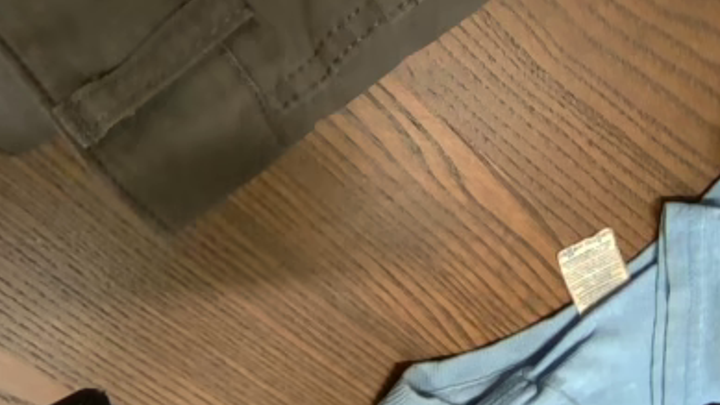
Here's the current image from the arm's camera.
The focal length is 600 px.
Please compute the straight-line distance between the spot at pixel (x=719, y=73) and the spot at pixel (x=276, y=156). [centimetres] 19.1 centimetres
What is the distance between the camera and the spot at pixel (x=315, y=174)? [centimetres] 21.8 centimetres
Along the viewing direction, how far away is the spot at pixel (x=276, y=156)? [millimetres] 150 millimetres
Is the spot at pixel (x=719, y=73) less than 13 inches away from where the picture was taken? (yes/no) yes
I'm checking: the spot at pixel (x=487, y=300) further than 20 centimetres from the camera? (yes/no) yes
